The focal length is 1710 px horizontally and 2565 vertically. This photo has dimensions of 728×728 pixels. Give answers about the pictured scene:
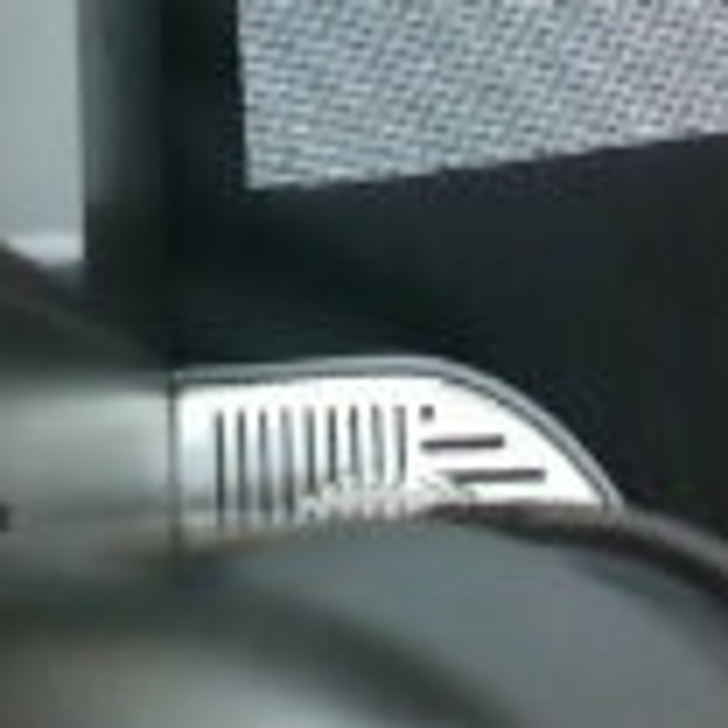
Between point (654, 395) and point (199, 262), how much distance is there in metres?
0.120

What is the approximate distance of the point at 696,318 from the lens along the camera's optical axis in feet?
1.475

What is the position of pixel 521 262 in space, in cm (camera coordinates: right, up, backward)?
(4.1, 1.8, -45.1)

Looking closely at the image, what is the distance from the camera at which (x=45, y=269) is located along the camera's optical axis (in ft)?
1.041

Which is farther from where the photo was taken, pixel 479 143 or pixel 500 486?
pixel 479 143

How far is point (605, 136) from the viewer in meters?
0.452

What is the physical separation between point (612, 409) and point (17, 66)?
187 millimetres

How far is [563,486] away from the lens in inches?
16.75

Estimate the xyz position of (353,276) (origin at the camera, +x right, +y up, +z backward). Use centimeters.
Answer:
(-0.3, 1.5, -45.1)

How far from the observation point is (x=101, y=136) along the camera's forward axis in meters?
0.345

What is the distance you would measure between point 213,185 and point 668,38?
0.396 ft

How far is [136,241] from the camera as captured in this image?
38.9 cm

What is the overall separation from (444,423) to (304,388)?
0.035 metres

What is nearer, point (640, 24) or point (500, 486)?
point (500, 486)

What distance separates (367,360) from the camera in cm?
43.3

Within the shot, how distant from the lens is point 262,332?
1.474ft

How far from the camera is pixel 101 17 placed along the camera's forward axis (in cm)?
35.1

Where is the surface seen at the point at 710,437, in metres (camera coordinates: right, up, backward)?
(0.088, -0.013, -0.448)

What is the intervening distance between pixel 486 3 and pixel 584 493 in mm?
92

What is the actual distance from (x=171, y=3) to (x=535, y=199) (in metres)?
0.102
